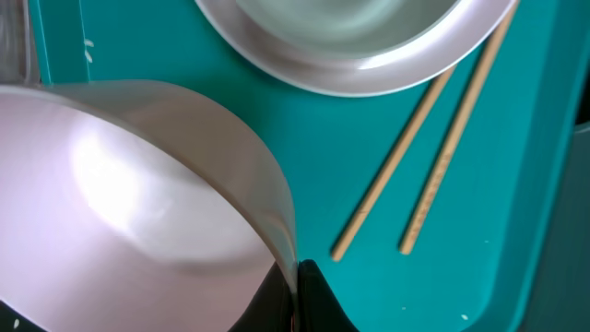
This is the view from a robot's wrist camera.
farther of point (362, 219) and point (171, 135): point (362, 219)
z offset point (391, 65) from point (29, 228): 6 cm
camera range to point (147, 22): 16 cm
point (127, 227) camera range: 13 cm
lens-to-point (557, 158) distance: 19 cm
